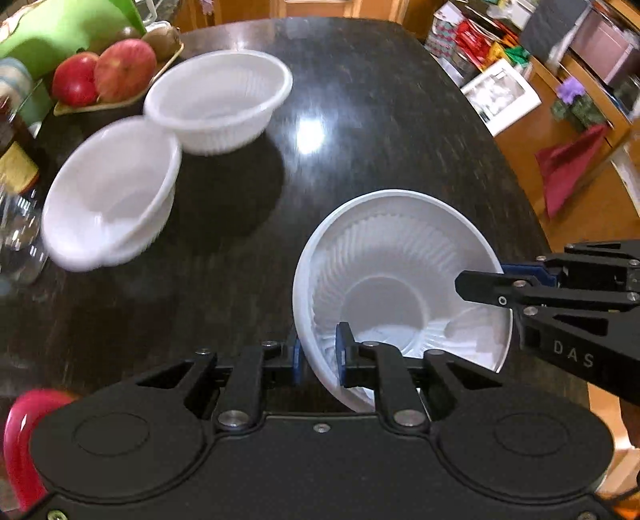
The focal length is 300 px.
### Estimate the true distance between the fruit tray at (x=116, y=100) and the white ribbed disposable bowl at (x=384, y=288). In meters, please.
Somewhere around 0.351 m.

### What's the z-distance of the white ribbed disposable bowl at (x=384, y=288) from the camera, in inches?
It's about 7.1 in away.

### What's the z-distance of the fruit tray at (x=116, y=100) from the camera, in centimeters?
24.7 cm, roughly.

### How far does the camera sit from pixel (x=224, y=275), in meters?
About 0.211 m from the camera.

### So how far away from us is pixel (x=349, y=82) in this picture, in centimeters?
Approximately 30.6 cm.

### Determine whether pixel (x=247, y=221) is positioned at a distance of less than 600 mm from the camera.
yes

